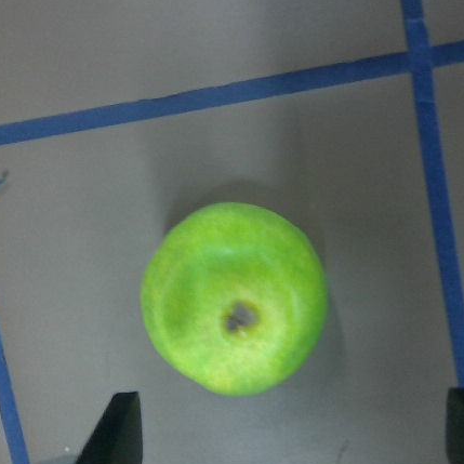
Relative to where the gripper currently aims, the green apple lies 1.9 cm left and 2.7 cm up.
For the fingertips to be even with the green apple, the arm must advance 3.1 cm.
